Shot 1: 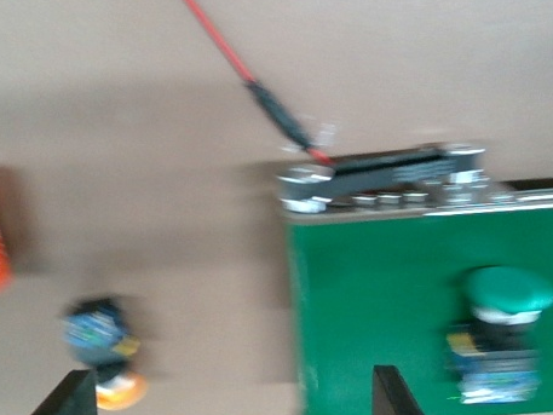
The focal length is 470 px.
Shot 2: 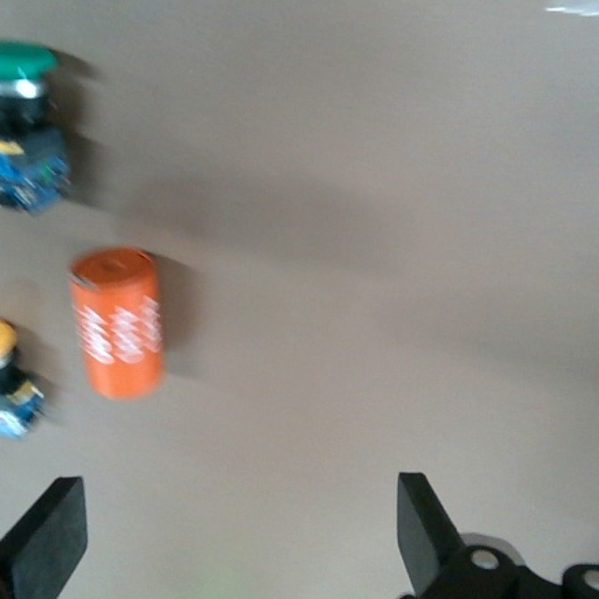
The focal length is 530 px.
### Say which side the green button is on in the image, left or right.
Left.

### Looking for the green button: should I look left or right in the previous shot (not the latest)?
Right.

